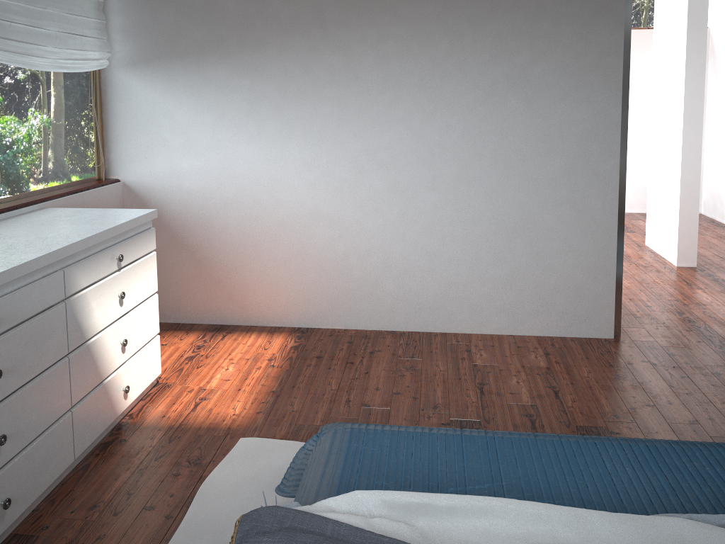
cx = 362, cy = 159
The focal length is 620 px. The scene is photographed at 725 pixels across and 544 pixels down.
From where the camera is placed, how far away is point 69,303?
2.30 metres

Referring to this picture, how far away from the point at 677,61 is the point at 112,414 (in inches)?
190

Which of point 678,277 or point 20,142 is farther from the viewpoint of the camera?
point 678,277

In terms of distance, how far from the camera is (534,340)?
3.60 meters

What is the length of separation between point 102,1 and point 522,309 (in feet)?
10.2

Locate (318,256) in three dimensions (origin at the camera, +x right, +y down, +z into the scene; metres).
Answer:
(-0.27, 0.59, 3.78)

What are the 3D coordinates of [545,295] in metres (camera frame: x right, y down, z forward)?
(1.08, 0.80, 3.64)

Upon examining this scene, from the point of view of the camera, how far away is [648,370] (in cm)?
320

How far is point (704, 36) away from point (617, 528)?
4.43 m

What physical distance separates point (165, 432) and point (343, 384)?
863 mm

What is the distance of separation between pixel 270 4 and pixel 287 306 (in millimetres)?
1836

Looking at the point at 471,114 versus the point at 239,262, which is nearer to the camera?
the point at 471,114

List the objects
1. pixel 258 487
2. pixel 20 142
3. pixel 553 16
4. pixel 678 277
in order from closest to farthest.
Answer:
pixel 258 487 < pixel 20 142 < pixel 553 16 < pixel 678 277

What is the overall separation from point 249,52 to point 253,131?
1.56 ft

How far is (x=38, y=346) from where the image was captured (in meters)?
2.12

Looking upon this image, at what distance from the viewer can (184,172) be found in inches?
150

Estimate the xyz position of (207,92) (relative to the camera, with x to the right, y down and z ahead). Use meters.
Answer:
(-0.94, -0.41, 3.75)

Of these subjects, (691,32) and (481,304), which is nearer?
(481,304)

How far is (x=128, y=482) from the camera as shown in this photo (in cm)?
229

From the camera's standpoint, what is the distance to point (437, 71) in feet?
11.8

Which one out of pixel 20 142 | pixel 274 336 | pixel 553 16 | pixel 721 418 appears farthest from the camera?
pixel 274 336

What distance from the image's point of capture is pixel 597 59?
3.47m

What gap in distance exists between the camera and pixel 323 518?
1464mm
